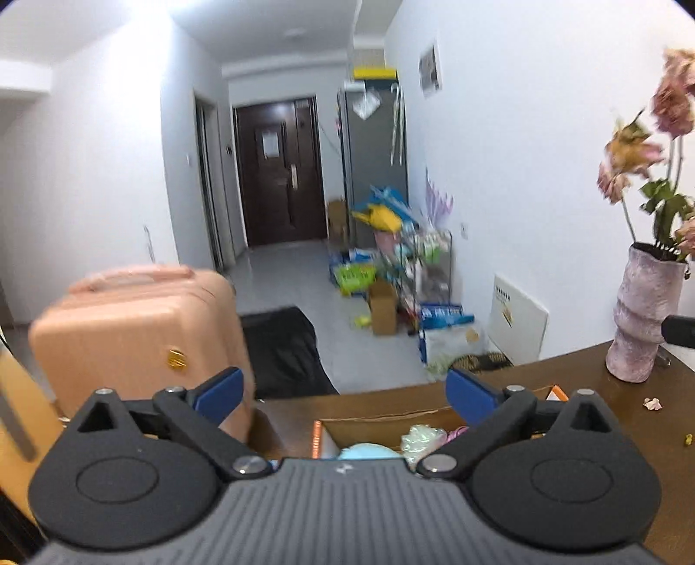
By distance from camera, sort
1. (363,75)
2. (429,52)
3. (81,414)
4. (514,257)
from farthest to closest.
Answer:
(363,75), (429,52), (514,257), (81,414)

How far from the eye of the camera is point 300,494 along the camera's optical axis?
5.0cm

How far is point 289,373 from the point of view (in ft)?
3.575

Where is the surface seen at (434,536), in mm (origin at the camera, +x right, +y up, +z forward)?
(14, -39, 39)

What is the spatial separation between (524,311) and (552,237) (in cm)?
34.3

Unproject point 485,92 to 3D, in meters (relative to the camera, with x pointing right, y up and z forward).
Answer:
(0.638, 0.900, 1.185)

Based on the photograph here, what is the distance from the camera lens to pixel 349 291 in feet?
8.893

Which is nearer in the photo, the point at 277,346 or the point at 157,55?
the point at 277,346

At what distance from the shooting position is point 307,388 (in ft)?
3.386

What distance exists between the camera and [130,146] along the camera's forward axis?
78.30 inches

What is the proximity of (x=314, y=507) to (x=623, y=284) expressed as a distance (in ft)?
2.065

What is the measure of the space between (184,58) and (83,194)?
157.2 centimetres

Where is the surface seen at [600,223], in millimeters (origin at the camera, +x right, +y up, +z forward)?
(731, 191, 705)

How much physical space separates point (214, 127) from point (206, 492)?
4178 millimetres

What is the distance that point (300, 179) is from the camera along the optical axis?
14.230ft

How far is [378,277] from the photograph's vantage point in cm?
265.4

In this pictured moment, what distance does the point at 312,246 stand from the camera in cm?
444.8

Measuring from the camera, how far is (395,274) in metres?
2.397

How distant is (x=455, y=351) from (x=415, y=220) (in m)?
1.025

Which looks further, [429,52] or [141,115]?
[141,115]

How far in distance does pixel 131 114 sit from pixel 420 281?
2575mm

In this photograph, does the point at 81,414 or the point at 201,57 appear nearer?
the point at 81,414

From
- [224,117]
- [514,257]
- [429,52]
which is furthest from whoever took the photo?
[224,117]
